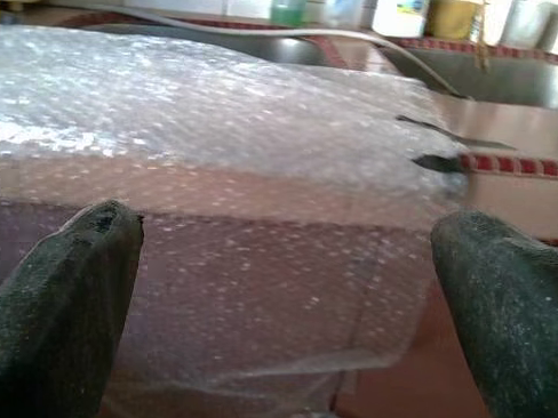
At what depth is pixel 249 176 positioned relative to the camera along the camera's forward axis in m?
0.35

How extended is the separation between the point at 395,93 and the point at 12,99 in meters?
0.34

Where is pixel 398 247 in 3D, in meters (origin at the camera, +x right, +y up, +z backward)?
(0.103, -0.033, -0.404)

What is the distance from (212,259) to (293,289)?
3.26 inches

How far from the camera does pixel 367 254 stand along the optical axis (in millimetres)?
409

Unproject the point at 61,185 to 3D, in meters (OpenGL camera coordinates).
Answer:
(-0.177, 0.019, -0.360)

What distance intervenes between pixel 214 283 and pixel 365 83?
248 mm

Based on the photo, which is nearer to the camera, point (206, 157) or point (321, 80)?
point (206, 157)

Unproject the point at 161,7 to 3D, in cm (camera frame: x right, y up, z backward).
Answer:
(-21.9, 37.5, -82.8)

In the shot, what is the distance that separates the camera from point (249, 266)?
1.383 ft

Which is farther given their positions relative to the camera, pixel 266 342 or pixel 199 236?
pixel 266 342

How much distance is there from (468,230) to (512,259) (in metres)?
0.02

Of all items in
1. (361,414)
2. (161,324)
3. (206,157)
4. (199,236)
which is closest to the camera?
(206,157)

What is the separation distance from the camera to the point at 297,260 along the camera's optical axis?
415 millimetres

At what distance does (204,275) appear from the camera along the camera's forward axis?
1.418 ft

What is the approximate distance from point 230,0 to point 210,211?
0.60 m

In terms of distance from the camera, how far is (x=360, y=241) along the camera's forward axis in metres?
0.40

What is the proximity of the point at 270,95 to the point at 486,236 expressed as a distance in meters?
0.33

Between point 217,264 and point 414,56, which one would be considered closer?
point 217,264

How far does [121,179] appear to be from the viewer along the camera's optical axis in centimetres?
35.5

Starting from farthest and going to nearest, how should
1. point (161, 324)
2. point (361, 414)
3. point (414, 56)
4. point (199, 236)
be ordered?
point (414, 56) > point (361, 414) > point (161, 324) > point (199, 236)

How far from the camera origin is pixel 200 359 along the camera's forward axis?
0.53 metres

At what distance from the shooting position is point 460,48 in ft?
2.72
